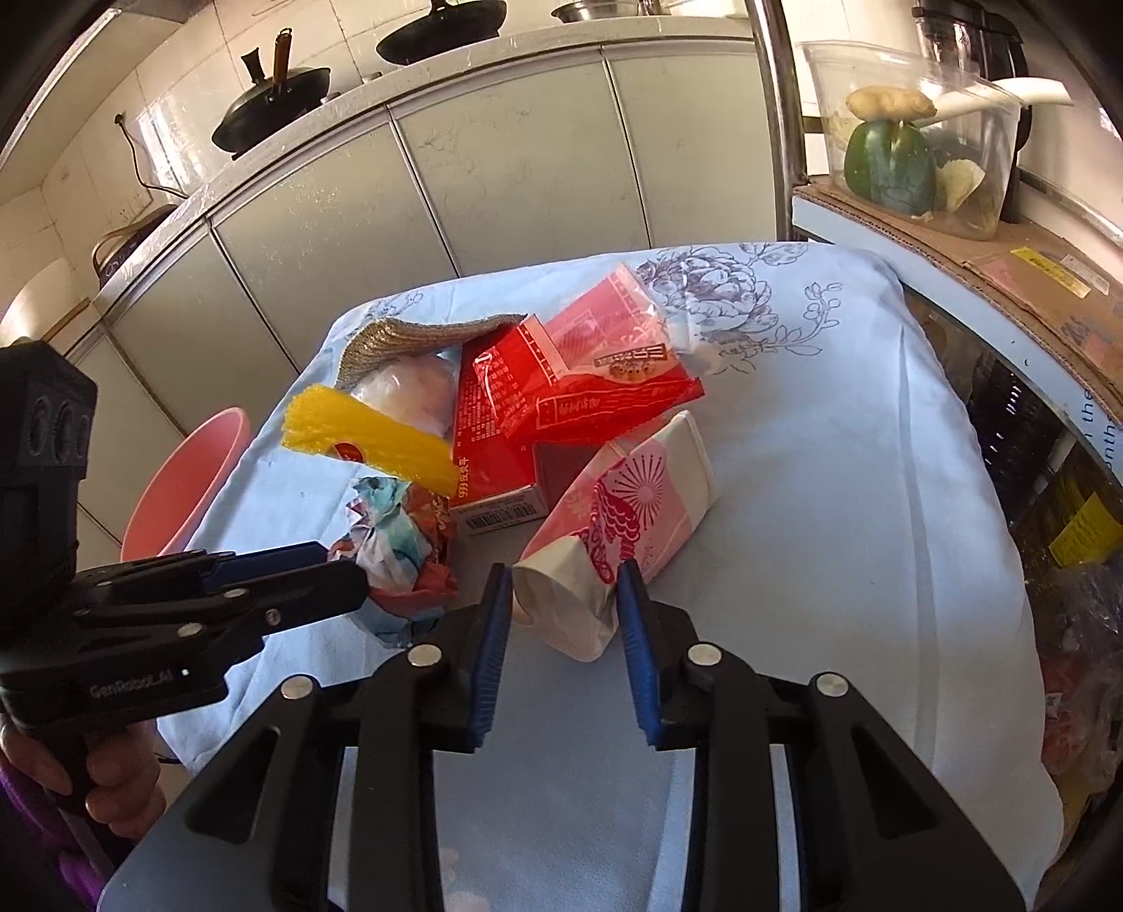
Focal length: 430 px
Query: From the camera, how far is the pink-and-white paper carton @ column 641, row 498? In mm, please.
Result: 142 millimetres
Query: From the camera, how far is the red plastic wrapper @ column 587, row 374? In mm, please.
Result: 165 millimetres
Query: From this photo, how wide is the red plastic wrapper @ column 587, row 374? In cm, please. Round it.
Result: 9 centimetres
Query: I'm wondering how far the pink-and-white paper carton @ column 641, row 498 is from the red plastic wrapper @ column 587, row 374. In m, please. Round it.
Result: 0.05 metres
